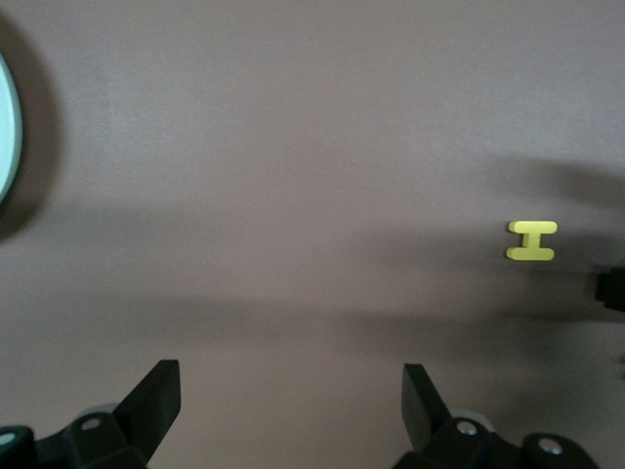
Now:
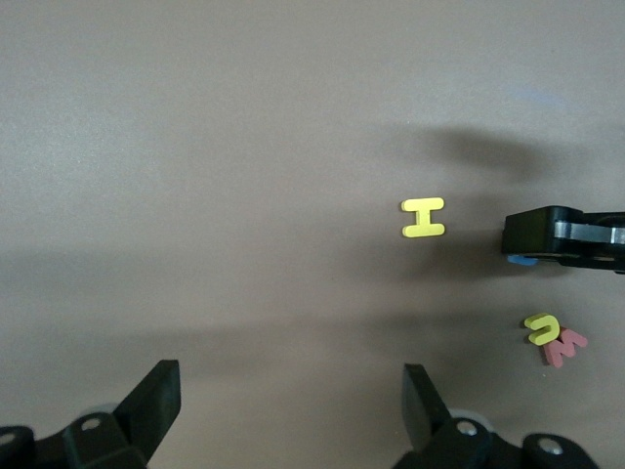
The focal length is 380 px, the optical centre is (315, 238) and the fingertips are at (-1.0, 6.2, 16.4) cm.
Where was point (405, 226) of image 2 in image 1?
[510, 247]
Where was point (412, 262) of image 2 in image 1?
[512, 284]
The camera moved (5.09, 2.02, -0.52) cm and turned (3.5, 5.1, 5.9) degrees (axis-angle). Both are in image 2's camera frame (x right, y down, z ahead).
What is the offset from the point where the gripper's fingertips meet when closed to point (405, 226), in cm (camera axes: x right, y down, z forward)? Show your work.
In image 1: (510, 247)
Lens distortion: small
Corrected for the turn = (510, 247) rotated by (-3.5, -5.1, -5.9) degrees = (470, 252)
Disparity in x = 470 - 405 = 65 px
Pixels from centre = 470 - 315 = 155 px
Depth = (focal length * move right - pixels from centre * move ahead) / disparity = (380 * 5.09 - 155 * (-0.52)) / 65 = (1934.2 - (-80.6)) / 65 = 2014.8 / 65 = 31.0 cm
Right of the camera = (x - centre x) * depth / focal length = (405 - 315) * 31.0 / 380 = 7.3 cm
Down from the camera = (y - centre y) * depth / focal length = (226 - 238) * 31.0 / 380 = -1.0 cm
Offset = (right, down, depth) - fingertips = (7.3, -1.0, 31.0) - (-1.0, 6.2, 16.4) = (8.3, -7.2, 14.6) cm
Between the fingers? no
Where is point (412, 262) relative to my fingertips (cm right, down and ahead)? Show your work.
In image 1: (512, 284)
Lens distortion: small
Corrected for the turn = (512, 284) rotated by (-3.5, -5.1, -5.9) degrees = (477, 287)
Disparity in x = 477 - 412 = 65 px
Pixels from centre = 477 - 315 = 162 px
Depth = (focal length * move right - pixels from centre * move ahead) / disparity = (380 * 5.09 - 162 * (-0.52)) / 65 = (1934.2 - (-84.24)) / 65 = 2018.44 / 65 = 31.1 cm
Right of the camera = (x - centre x) * depth / focal length = (412 - 315) * 31.1 / 380 = 7.9 cm
Down from the camera = (y - centre y) * depth / focal length = (262 - 238) * 31.1 / 380 = 2.0 cm
Offset = (right, down, depth) - fingertips = (7.9, 2.0, 31.1) - (-1.0, 6.2, 16.4) = (8.9, -4.2, 14.7) cm
Between the fingers? no
